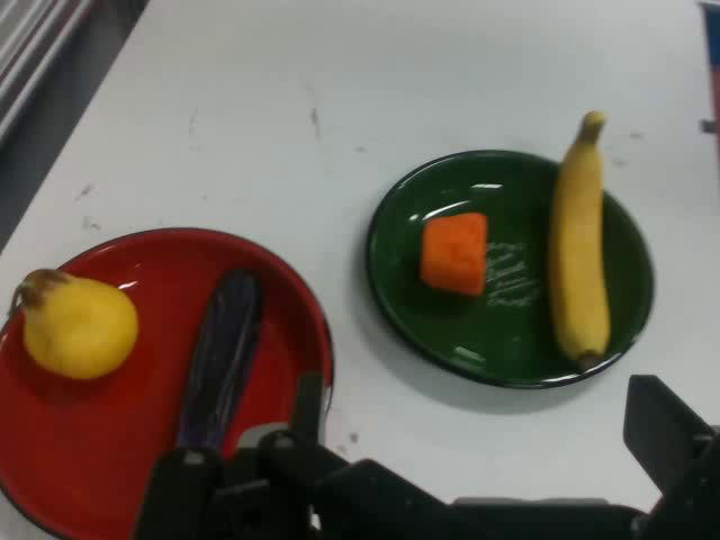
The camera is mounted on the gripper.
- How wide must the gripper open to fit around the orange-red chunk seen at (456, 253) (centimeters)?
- 4.6 centimeters
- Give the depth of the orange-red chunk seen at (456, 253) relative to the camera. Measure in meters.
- 0.490 meters
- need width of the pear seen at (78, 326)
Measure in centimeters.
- 9.0 centimeters
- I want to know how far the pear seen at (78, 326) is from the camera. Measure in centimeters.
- 45.0 centimeters
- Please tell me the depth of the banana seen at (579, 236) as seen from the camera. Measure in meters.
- 0.515 meters
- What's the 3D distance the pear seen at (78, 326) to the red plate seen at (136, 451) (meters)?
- 0.095 meters
